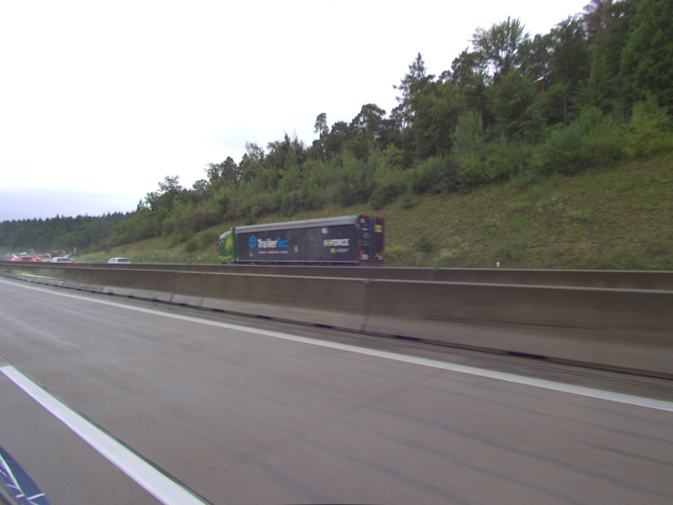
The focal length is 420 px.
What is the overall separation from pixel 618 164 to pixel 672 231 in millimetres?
10143

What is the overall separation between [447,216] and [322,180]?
3639cm

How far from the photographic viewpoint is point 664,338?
5106 mm

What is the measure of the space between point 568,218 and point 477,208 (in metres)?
7.91

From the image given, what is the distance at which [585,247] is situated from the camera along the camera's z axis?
87.4 ft

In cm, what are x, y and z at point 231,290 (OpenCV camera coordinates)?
(-281, 97, 1117)

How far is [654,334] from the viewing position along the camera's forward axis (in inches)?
204

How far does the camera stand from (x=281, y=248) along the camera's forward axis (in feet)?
102

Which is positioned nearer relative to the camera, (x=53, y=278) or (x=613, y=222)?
(x=53, y=278)

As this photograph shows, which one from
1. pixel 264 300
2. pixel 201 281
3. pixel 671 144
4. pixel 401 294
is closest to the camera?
pixel 401 294

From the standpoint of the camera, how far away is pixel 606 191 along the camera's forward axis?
99.4ft

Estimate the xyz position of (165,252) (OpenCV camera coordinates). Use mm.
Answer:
(-29878, -31, 73252)

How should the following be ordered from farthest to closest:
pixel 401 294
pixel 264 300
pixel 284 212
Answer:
pixel 284 212 → pixel 264 300 → pixel 401 294

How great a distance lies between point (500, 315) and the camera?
21.1 feet

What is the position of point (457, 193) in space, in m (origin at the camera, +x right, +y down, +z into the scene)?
(11.66, -5.54, 40.39)

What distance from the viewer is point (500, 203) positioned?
35284mm

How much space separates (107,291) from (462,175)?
105 feet

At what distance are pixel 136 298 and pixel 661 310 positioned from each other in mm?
14906

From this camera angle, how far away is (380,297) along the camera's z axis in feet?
25.8

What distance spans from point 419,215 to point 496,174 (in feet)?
25.5

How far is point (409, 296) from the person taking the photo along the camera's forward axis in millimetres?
7530

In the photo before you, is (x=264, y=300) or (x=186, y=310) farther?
(x=186, y=310)

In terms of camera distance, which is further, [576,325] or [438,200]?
[438,200]
